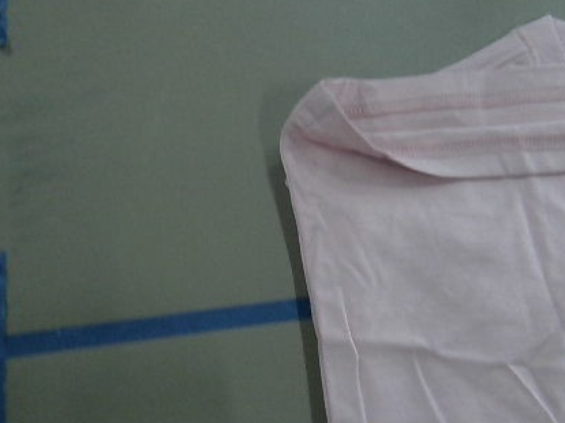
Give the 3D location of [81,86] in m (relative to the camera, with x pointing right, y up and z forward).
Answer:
(-0.096, 0.060, 0.310)

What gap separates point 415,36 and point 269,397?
0.649 feet

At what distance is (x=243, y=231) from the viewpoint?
288 mm

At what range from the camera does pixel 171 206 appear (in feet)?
0.95

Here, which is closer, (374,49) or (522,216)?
(522,216)

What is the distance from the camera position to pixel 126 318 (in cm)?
27.1

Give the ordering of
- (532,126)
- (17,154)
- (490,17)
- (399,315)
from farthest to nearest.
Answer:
(490,17), (532,126), (17,154), (399,315)

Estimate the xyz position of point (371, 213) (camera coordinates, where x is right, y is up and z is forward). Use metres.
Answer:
(0.041, -0.001, 0.292)

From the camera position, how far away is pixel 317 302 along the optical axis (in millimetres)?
275

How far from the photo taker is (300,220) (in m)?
0.29

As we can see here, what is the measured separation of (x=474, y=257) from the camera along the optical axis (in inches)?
11.36

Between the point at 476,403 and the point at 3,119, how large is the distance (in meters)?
0.25

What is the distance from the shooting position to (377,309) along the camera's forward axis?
27.5 centimetres

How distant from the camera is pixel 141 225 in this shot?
0.29 metres

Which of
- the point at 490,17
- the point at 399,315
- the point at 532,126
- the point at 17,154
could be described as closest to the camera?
the point at 399,315

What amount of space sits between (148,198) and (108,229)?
0.88 inches

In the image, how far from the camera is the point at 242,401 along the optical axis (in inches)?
10.28

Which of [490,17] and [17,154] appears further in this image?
[490,17]

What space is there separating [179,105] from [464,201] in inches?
5.66

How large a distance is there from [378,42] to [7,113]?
0.605 feet

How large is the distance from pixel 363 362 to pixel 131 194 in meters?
0.13

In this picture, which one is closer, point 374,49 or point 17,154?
point 17,154

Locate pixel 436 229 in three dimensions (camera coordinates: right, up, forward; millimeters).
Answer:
(71, -9, 291)
